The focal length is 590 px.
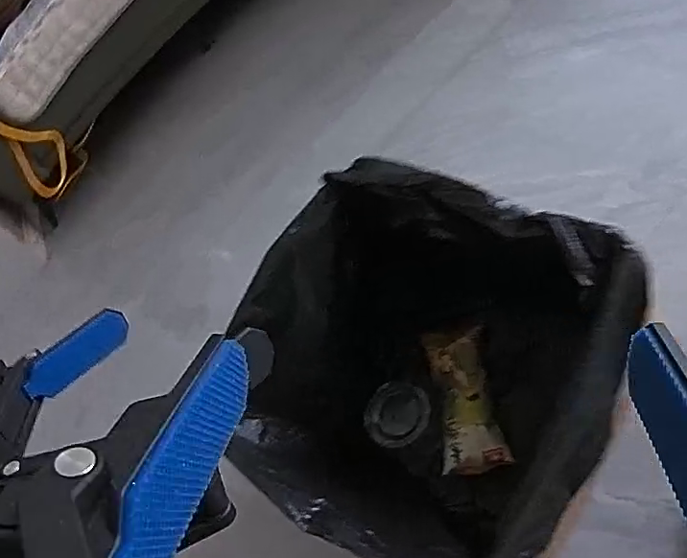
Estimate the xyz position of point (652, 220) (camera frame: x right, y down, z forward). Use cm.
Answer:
(38.1, -6.5, 65.7)

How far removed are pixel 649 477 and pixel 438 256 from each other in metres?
0.329

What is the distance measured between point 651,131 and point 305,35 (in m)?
0.877

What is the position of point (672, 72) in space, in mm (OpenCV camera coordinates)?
(478, -295, 727)

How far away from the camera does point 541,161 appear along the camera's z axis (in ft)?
2.602

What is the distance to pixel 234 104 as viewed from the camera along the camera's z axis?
4.353ft

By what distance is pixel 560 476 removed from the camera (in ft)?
1.418

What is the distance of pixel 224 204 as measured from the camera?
1.155 m

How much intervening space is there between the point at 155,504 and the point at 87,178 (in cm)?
169.4

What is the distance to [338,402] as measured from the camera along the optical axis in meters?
0.697

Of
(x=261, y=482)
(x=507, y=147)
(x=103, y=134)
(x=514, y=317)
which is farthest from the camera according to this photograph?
(x=103, y=134)

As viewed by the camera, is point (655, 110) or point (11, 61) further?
point (11, 61)

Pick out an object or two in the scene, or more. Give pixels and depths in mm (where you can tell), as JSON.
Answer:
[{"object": "clear plastic jar", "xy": [399, 412]}, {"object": "green-yellow snack packet", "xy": [469, 402], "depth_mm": 639}]

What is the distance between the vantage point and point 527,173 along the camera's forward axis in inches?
31.39

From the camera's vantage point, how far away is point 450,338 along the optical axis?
678 millimetres

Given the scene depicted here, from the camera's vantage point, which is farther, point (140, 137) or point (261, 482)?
point (140, 137)

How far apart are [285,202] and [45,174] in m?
0.798

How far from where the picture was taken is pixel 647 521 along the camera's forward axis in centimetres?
50.8
